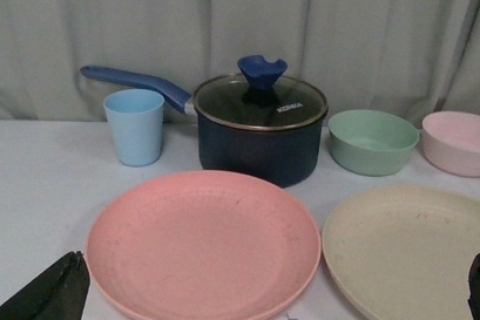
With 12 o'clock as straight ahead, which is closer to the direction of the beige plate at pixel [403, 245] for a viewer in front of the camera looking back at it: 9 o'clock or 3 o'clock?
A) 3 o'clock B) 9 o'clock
B
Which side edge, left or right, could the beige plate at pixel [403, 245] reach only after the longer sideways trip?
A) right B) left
B
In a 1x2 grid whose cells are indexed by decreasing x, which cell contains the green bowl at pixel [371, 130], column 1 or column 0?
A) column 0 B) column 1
A
